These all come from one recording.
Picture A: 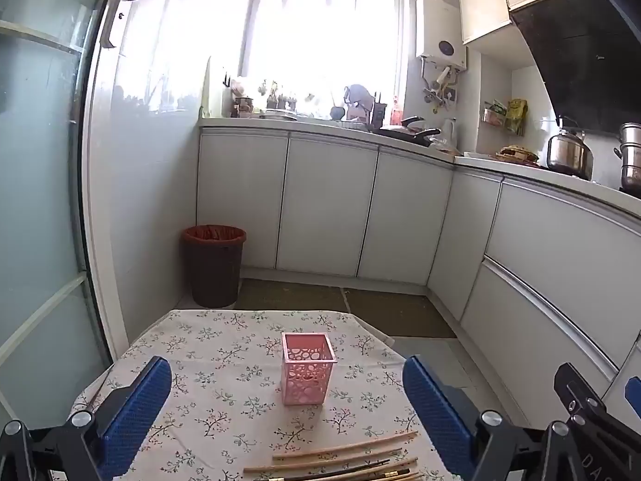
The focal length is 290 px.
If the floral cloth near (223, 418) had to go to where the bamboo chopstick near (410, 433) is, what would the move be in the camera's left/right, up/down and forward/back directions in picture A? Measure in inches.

12.0 inches right / 1.4 inches down / 0.4 inches back.

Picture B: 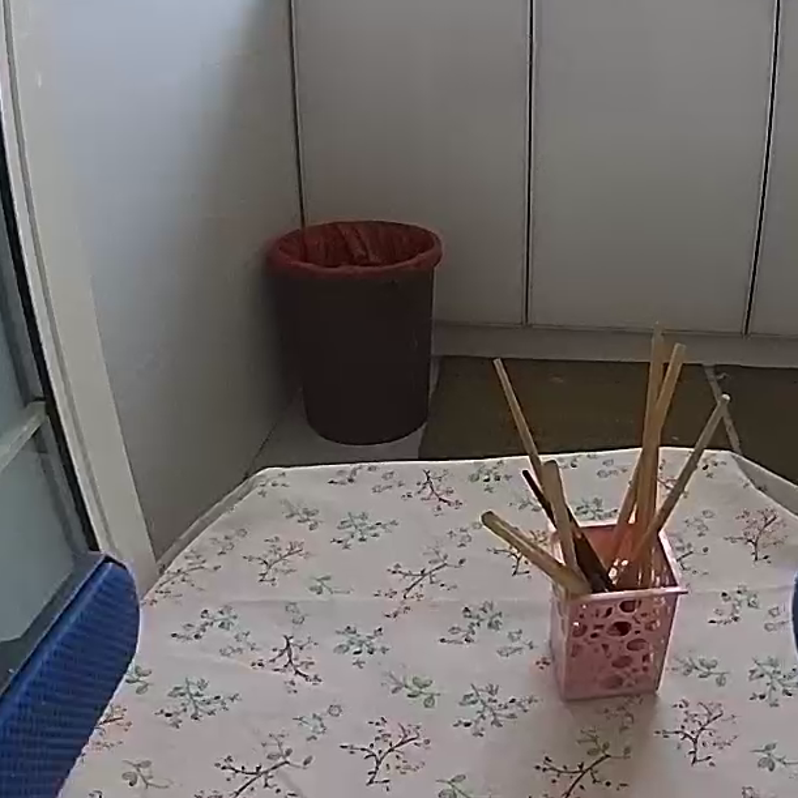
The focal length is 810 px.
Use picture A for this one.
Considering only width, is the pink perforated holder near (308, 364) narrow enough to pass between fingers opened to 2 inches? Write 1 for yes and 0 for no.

0

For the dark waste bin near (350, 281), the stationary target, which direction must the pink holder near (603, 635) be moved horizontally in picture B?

Left.

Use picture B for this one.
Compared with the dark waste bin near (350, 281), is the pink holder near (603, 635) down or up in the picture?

Down.

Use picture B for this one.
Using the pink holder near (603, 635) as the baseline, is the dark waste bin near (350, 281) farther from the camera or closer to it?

Farther.

